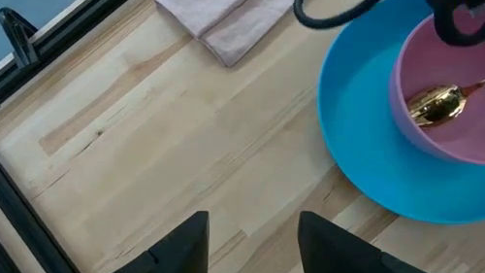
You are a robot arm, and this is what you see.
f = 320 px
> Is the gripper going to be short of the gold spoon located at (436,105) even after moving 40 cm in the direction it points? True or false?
False
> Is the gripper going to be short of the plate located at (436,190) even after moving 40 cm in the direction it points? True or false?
False
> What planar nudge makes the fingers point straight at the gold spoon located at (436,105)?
20.0 cm right / 1.2 cm up
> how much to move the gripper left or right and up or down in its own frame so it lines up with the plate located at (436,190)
21.3 cm right / 7.9 cm down
